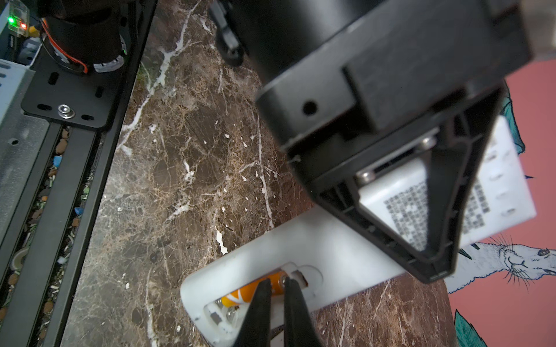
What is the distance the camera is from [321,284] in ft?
0.33

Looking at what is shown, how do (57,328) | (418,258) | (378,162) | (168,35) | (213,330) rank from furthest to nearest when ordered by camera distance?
(168,35) → (57,328) → (213,330) → (418,258) → (378,162)

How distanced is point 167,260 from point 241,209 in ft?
0.36

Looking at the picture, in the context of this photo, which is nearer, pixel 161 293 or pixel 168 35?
pixel 161 293

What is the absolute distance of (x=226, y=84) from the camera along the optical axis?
1.099 ft

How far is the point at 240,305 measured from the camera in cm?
11.2

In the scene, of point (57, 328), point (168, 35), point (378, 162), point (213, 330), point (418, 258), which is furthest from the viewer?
point (168, 35)

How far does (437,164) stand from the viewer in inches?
3.08

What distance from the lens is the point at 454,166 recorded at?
0.234 feet

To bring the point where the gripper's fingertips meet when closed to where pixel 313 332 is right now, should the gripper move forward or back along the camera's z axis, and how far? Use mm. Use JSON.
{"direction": "back", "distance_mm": 34}

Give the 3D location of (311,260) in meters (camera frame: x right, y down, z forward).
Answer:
(0.018, 0.038, 0.099)

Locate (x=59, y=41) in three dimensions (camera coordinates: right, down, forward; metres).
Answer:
(-0.226, -0.136, 0.204)

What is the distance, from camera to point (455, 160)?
70mm

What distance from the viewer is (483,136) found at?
0.06 metres

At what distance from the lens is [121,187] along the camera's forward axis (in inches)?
9.04

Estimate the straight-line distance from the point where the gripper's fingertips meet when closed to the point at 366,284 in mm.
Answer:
49

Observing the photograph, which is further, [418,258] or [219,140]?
[219,140]

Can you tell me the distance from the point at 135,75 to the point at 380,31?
334 mm

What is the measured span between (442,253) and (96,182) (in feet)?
1.02

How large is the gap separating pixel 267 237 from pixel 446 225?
81 millimetres

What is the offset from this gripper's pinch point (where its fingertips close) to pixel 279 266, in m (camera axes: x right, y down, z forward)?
(0.003, -0.008, 0.007)

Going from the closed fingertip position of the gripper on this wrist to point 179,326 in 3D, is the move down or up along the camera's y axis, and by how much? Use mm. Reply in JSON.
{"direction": "down", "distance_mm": 107}

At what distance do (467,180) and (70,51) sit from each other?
353mm

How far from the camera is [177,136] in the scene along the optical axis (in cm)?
27.4

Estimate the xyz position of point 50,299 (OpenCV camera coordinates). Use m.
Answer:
(-0.216, 0.107, 0.186)

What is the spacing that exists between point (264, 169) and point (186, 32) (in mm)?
250

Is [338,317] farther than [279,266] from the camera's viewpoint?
Yes
